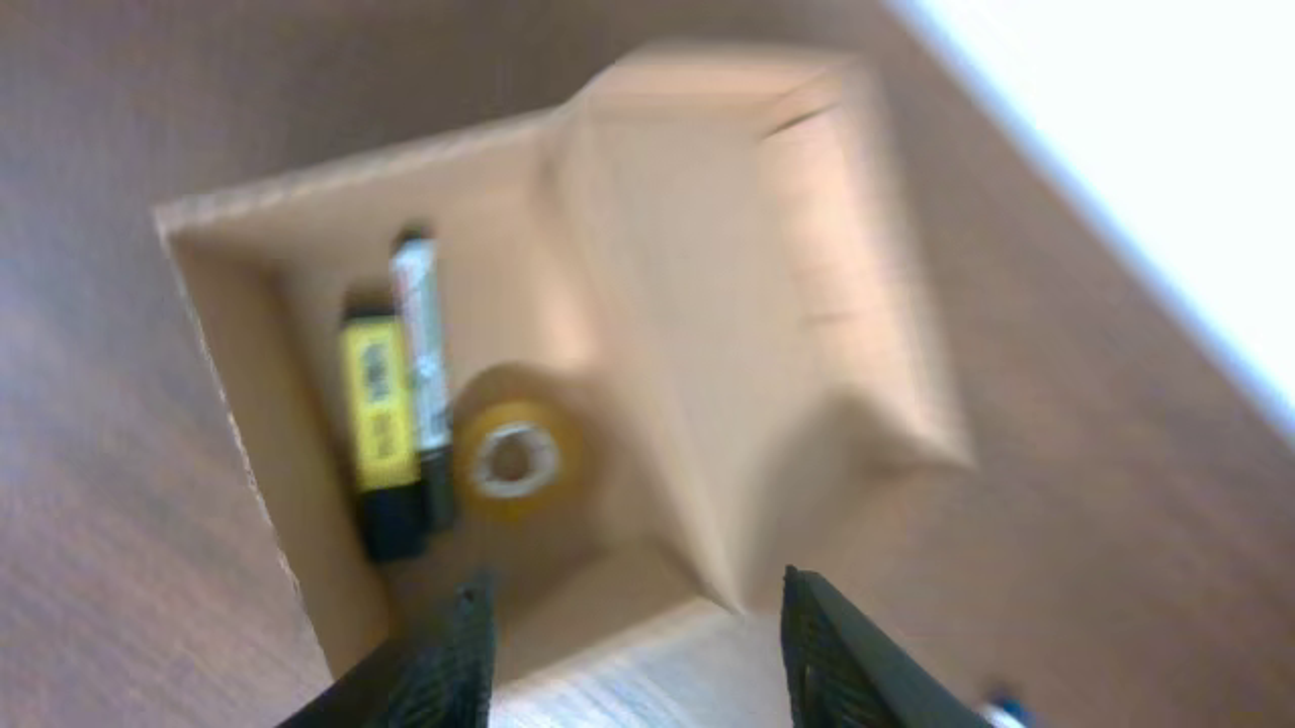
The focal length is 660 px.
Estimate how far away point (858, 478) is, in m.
0.315
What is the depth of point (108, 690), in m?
0.288
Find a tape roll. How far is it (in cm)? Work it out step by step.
Pixel: (519, 447)
Opposite edges: (456, 460), (581, 460)
Span in the image = 581 - 456 = 125 px
Physical span ≈ 6.1 cm
Distance = focal length · physical span / span in the image = 660 · 6.1 / 125 = 32.2 cm
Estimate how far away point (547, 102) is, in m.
0.326
